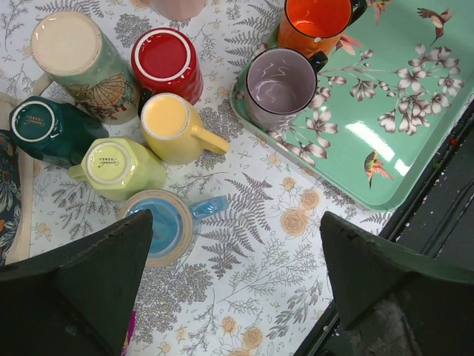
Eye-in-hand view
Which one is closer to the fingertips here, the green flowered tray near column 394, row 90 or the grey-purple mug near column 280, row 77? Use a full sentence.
The fingertips lie closer to one of the green flowered tray and the grey-purple mug near column 280, row 77: the grey-purple mug.
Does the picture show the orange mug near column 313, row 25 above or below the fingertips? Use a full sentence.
In the picture, the orange mug near column 313, row 25 is above the fingertips.
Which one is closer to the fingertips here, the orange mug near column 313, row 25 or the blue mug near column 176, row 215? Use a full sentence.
The fingertips lie closer to one of the orange mug near column 313, row 25 and the blue mug near column 176, row 215: the blue mug.
